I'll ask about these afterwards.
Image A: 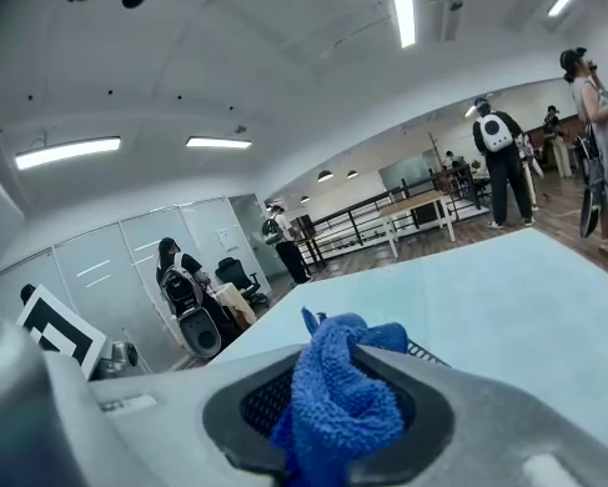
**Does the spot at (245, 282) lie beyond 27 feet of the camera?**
No.

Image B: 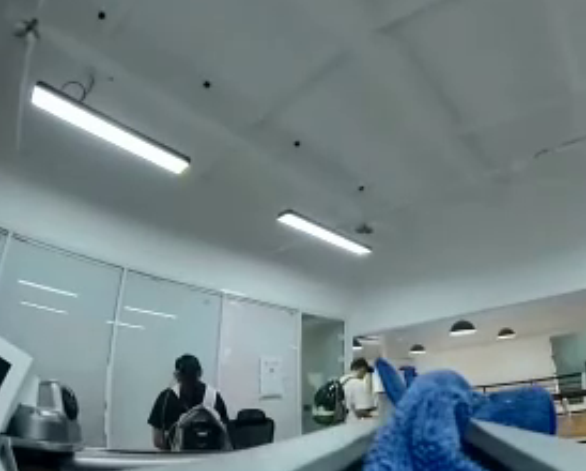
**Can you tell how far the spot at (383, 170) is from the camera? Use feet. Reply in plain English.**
The camera's distance to the spot at (383, 170) comes out to 12.0 feet.

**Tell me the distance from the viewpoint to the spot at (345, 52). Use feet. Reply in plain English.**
The camera's distance to the spot at (345, 52) comes out to 8.0 feet.

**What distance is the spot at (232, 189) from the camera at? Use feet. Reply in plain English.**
The distance between the lens and the spot at (232, 189) is 13.7 feet.

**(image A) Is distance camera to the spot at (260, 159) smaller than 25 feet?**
Yes.

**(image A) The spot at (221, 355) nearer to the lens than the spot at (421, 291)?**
No.

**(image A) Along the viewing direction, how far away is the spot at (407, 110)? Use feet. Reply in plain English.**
The depth of the spot at (407, 110) is 9.0 feet.

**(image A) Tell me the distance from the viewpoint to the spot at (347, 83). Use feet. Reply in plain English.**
Along the camera's viewing axis, the spot at (347, 83) is 10.0 feet out.

